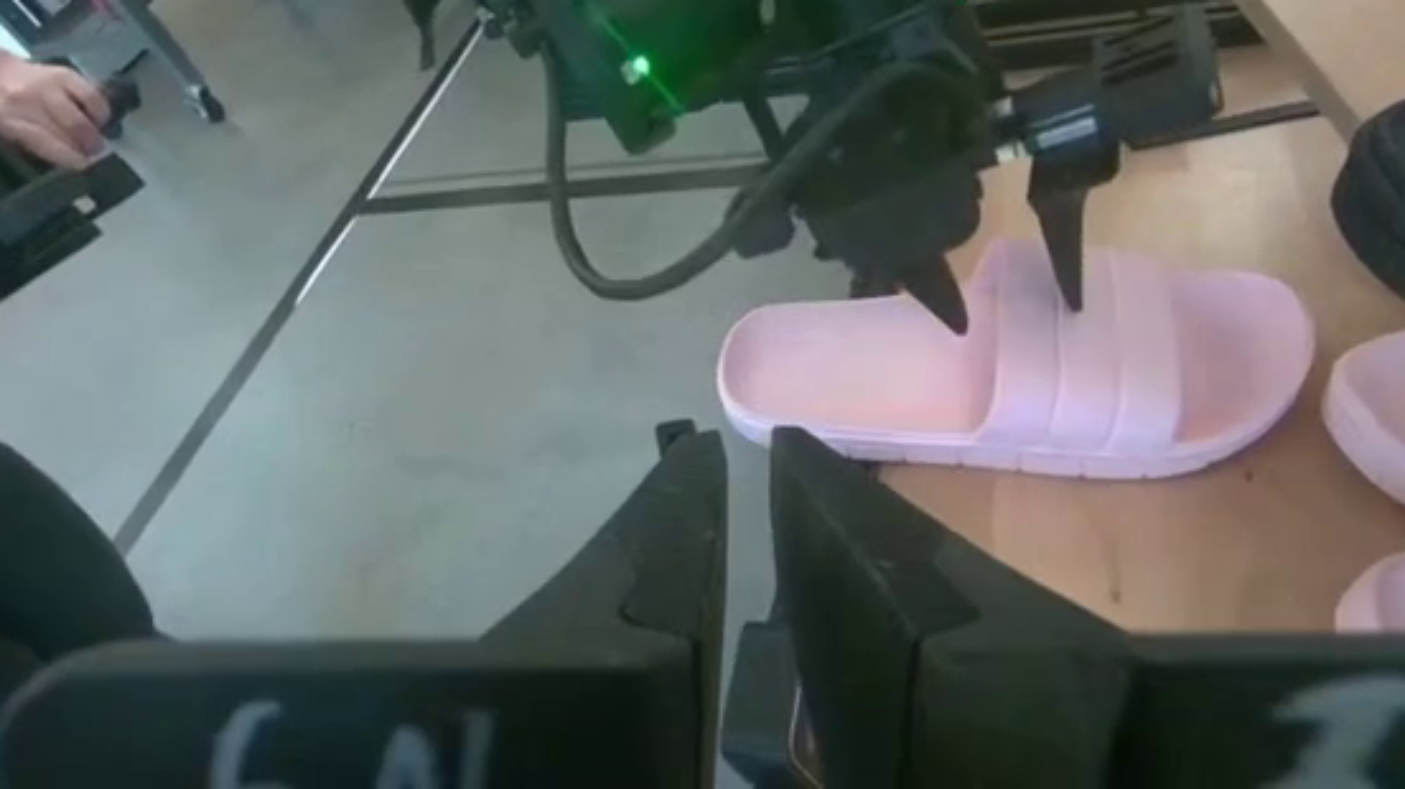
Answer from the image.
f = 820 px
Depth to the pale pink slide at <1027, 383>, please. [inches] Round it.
About 13in
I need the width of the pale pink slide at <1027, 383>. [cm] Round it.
About 10cm
